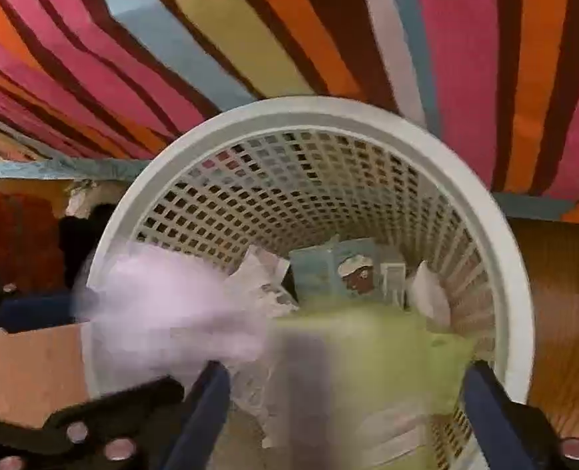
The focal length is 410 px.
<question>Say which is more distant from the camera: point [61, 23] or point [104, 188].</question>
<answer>Point [104, 188] is further.</answer>
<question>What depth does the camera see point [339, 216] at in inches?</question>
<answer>Close to 11.9 inches.</answer>
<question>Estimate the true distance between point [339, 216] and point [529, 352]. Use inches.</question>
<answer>Roughly 7.2 inches.</answer>
